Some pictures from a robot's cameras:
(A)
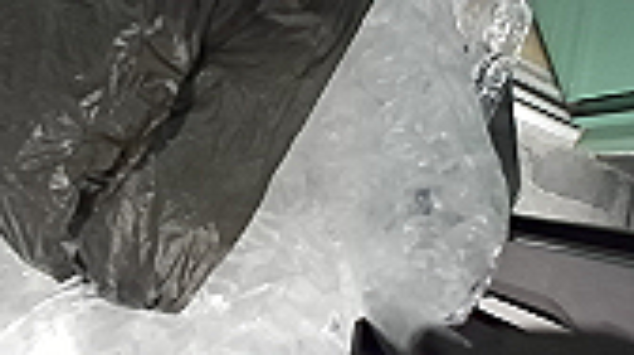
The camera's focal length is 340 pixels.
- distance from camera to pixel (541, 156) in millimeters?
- I'd say 1031 millimetres.
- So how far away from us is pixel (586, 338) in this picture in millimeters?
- Pixel (586, 338) sits about 122 millimetres away.
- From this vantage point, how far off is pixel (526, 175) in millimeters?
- Somewhere near 1026 millimetres.
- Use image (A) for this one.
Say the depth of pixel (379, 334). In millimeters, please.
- Depth: 133 millimetres.
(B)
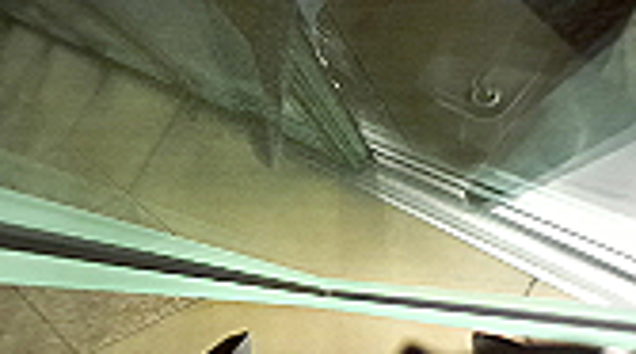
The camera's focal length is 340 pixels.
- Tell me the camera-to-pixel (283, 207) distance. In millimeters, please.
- 1261 millimetres from the camera.
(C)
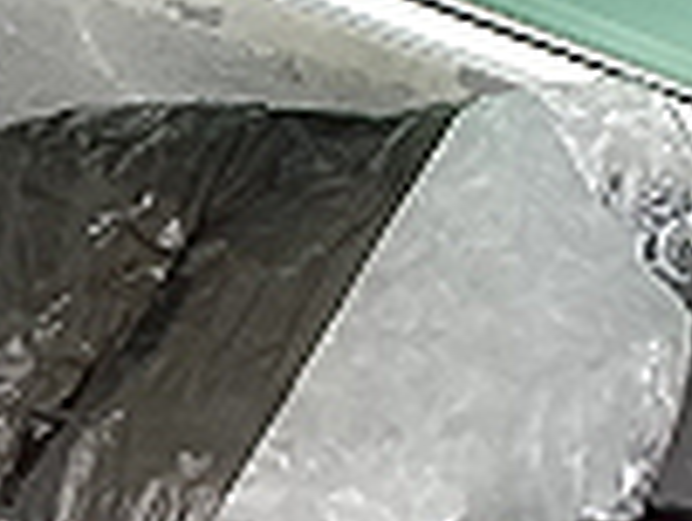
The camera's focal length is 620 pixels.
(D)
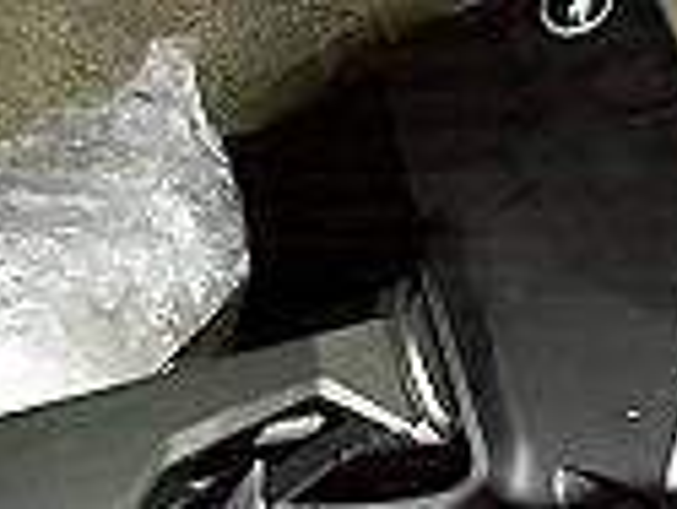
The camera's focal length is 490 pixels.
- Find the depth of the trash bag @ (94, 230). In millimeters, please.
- The trash bag @ (94, 230) sits about 282 millimetres away.
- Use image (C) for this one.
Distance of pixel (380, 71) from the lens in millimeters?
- That's 795 millimetres.
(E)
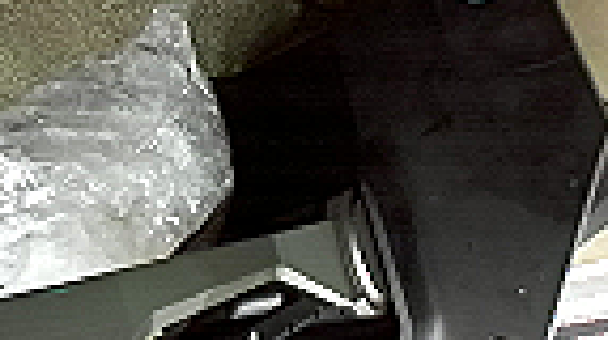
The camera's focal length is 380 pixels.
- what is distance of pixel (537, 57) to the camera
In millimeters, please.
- I'd say 370 millimetres.
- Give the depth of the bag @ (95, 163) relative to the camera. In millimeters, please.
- Close to 307 millimetres.
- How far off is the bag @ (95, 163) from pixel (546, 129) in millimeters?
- I get 400 millimetres.
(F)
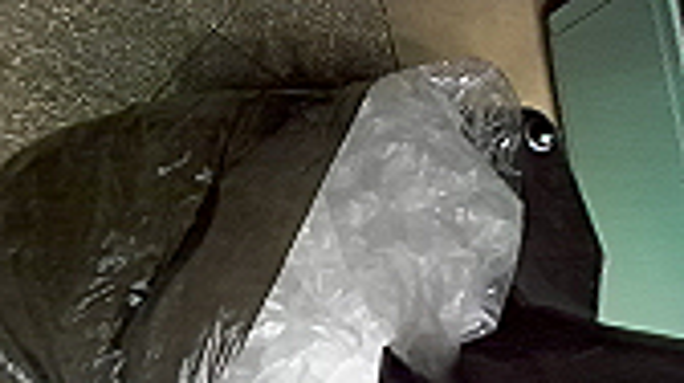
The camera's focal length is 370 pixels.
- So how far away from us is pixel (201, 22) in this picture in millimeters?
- 736 millimetres, roughly.
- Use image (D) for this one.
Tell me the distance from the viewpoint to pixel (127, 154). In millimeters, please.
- About 314 millimetres from the camera.
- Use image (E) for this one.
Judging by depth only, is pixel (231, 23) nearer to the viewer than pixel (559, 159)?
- no
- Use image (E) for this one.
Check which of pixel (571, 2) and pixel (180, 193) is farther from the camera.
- That would be pixel (571, 2).
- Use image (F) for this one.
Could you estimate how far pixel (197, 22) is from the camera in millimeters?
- Its depth is about 734 millimetres.
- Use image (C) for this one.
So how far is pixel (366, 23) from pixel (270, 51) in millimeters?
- I get 145 millimetres.
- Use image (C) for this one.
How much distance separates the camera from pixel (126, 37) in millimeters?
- 701 millimetres, roughly.
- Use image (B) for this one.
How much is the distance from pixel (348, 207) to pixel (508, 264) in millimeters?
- That's roughly 536 millimetres.
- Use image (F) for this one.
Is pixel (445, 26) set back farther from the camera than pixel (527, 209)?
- yes
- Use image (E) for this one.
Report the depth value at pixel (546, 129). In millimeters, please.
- 359 millimetres from the camera.
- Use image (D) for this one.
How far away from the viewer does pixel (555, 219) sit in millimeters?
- Around 388 millimetres.
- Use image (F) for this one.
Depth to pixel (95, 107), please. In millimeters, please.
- I'd estimate 659 millimetres.
